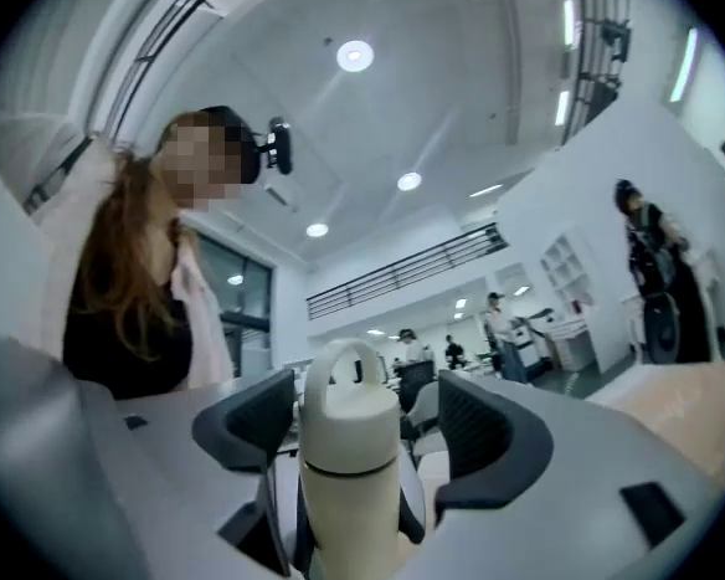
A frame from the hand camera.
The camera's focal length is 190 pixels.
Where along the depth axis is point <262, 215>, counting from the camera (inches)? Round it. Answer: 201 in
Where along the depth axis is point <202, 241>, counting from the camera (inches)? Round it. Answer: 165 in
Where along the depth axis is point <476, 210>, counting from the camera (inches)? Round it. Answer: 230 in
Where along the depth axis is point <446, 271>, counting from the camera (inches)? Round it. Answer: 173 in
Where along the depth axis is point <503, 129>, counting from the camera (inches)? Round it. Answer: 142 in
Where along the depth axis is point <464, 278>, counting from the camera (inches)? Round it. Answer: 162 in
